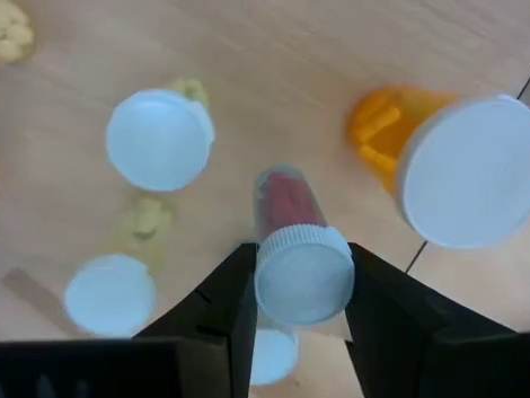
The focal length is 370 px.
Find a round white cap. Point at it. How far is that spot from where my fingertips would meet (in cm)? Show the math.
Where the fingertips would meet: pixel (307, 262), depth ≈ 10.9 cm
Round white cap: pixel (111, 288), depth ≈ 11.0 cm
Forward = object depth − fingertip depth = 11.0 − 10.9 = 0.1 cm
Right of the fingertips ≈ -5.9 cm
Down from the fingertips ≈ 0.8 cm
Total distance = √(forward² + right² + down²) = √(0.1² + (-5.9)² + 0.8²) = 6.0 cm
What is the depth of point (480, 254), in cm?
25.0
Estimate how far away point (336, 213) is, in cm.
17.7
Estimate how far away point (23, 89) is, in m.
0.142
